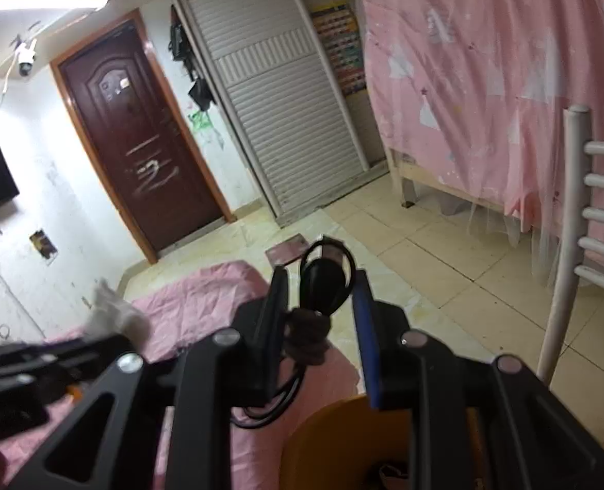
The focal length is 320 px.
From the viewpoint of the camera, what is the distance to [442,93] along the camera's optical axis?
3.542 ft

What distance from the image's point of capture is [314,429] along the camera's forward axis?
0.970ft

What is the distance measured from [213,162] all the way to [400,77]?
174.9cm

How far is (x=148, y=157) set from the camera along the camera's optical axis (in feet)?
8.00

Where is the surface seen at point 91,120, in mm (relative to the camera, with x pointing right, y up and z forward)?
(-1833, 994, 2134)

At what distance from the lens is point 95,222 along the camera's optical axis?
7.843ft

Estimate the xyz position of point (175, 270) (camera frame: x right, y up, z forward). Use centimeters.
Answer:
(-100.4, -22.0, 239.4)

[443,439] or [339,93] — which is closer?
[443,439]

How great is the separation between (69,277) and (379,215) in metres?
2.13

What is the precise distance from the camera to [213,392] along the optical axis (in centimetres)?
6.5

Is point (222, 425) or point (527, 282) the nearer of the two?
point (222, 425)

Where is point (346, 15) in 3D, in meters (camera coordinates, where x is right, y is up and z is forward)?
(0.303, 1.628, 1.818)

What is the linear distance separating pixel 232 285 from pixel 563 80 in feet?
3.22

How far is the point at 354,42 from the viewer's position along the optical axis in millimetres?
1919

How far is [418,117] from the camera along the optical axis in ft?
4.18

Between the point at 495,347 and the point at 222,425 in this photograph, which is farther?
the point at 495,347

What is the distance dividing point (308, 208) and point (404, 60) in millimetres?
1285

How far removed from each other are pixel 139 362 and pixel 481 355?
1.09 m

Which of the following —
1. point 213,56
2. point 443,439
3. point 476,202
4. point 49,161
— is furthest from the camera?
point 49,161

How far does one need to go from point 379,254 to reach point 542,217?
870 millimetres

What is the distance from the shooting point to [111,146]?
2282 millimetres

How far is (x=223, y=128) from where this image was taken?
7.935 feet

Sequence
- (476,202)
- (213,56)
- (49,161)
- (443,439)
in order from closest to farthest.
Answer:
(443,439)
(476,202)
(213,56)
(49,161)
